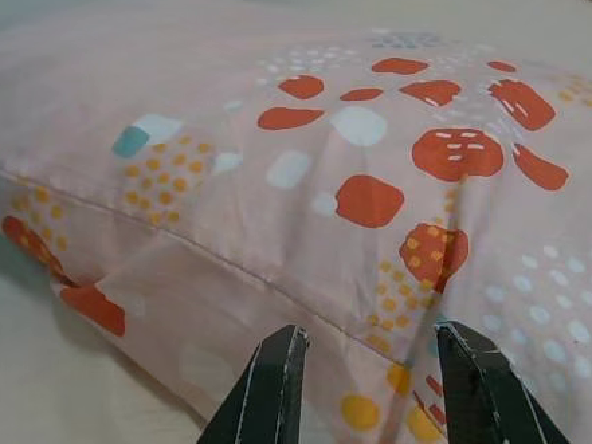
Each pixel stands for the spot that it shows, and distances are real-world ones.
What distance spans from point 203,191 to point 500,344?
0.16 meters

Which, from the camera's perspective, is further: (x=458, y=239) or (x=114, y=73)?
(x=114, y=73)

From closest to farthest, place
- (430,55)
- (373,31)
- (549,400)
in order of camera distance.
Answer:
1. (549,400)
2. (430,55)
3. (373,31)

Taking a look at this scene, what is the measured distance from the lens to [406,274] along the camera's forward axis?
0.700 feet

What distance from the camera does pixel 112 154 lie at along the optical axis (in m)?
0.31

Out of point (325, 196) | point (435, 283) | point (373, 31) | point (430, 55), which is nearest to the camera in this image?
point (435, 283)

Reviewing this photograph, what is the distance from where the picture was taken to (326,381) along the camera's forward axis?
0.22 meters

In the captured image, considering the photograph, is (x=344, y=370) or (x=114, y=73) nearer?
(x=344, y=370)

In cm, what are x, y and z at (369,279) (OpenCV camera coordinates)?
(3.0, 2.4, 22.0)

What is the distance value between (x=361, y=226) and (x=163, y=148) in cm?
12.7

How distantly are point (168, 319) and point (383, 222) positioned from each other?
0.13 m

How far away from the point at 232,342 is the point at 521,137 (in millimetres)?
167

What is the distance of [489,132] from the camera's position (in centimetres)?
25.3

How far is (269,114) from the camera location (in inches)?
11.52

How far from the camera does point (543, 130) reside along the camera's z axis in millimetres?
259

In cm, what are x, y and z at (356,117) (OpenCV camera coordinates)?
(3.0, -5.2, 27.3)

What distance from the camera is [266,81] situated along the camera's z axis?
319mm

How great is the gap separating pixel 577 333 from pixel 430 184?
8.5 cm

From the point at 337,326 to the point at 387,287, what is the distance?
0.087 feet

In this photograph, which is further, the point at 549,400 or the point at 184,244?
the point at 184,244

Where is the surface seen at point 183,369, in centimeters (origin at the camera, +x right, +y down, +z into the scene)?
(-6.0, 8.0, 29.6)

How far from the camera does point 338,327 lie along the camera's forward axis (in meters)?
0.22

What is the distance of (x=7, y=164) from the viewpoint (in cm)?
35.1
